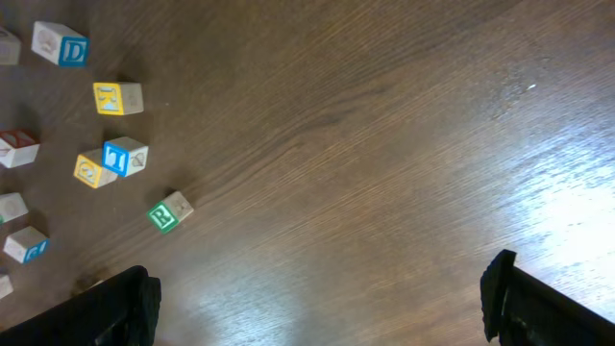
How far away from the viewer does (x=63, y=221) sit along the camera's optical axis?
41.4 centimetres

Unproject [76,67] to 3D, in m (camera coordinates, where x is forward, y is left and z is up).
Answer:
(0.336, 0.249, 0.114)

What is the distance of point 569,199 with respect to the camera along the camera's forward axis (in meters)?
0.28

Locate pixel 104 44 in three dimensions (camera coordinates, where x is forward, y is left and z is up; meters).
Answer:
(0.322, 0.209, 0.133)

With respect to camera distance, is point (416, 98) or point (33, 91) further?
point (33, 91)

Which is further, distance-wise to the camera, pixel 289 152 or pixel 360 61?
pixel 289 152

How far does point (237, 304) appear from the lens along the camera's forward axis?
1.296 feet

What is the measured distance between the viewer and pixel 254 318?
39.7 cm

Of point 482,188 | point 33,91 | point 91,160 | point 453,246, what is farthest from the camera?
point 33,91

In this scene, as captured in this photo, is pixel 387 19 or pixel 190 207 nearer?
pixel 387 19

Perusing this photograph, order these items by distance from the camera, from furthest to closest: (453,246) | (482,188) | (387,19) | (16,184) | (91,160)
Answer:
(16,184)
(91,160)
(453,246)
(482,188)
(387,19)

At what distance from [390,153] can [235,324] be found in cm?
29.9

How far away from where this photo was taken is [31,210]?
42.1 centimetres

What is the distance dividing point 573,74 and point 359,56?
0.17 m

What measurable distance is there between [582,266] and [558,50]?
202mm

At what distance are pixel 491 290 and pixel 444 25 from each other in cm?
23.5

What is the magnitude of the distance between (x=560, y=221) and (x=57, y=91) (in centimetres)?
54.0

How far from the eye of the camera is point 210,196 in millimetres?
353

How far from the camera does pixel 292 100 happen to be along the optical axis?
299 millimetres

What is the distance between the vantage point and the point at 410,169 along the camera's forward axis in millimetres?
297

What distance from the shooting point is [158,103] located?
13.01 inches

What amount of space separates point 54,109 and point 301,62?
0.981 ft

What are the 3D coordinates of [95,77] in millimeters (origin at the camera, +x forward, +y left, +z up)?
(336, 228, 103)
